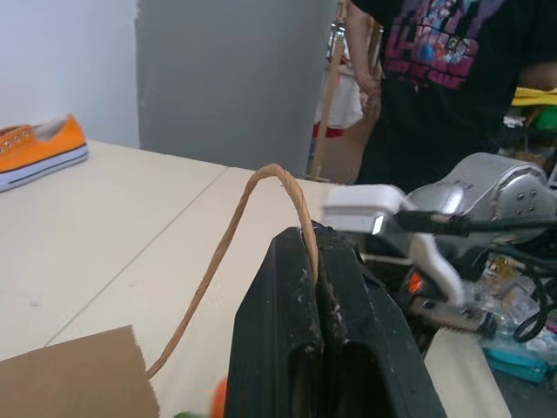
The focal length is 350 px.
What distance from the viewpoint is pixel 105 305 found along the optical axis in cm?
32.2

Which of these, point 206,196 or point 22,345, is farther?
point 206,196

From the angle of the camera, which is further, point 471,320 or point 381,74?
point 381,74

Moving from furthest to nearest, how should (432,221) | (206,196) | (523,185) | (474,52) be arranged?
(474,52), (206,196), (523,185), (432,221)

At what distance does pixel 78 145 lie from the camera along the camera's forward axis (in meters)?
0.587

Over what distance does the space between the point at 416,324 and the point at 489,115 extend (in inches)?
33.88

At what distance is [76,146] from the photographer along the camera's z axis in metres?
0.582

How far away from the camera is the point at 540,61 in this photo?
79.0 centimetres

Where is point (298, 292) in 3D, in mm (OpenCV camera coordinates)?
(4, 15, 63)

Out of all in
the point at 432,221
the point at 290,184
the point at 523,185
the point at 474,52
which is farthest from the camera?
the point at 474,52

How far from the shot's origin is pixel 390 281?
0.180 m

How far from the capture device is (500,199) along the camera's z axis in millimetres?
232

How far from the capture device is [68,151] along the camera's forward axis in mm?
568

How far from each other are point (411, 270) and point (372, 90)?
2.765ft

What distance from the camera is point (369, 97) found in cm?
93.7

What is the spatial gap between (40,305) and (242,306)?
32.5cm

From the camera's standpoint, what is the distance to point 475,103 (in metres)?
0.838

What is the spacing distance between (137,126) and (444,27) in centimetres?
80.4

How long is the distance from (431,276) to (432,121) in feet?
2.621

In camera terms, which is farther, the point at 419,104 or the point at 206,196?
the point at 419,104

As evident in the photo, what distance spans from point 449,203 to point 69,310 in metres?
0.332

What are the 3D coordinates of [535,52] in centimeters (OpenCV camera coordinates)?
(59.2, -36.5, 78.5)

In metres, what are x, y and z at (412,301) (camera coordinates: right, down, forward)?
(0.068, 0.047, 0.176)
